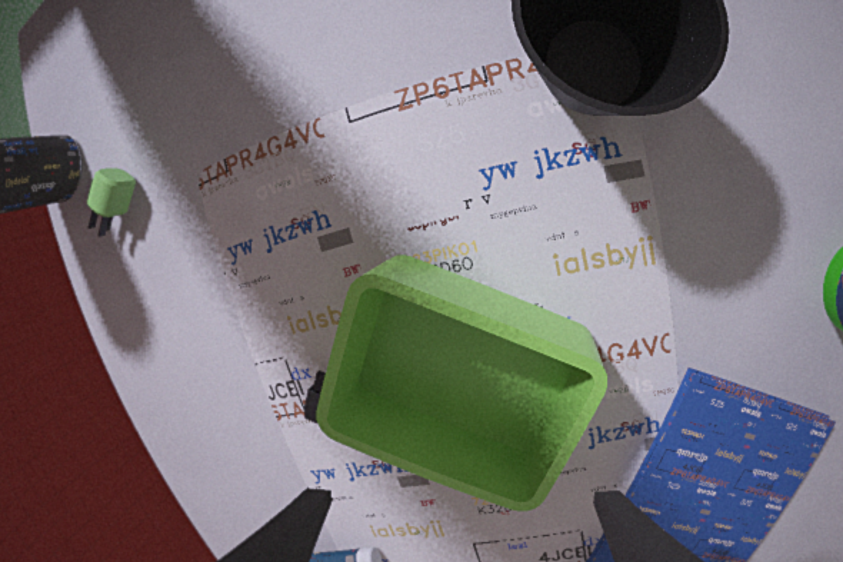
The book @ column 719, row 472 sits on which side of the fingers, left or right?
right
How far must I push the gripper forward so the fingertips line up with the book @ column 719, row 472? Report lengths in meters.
0.137
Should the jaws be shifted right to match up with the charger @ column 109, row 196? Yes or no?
No
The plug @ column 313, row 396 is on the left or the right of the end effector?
left
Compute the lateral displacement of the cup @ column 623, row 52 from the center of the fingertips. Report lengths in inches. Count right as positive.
3.1
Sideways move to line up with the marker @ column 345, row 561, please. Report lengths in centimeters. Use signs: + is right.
-8.8
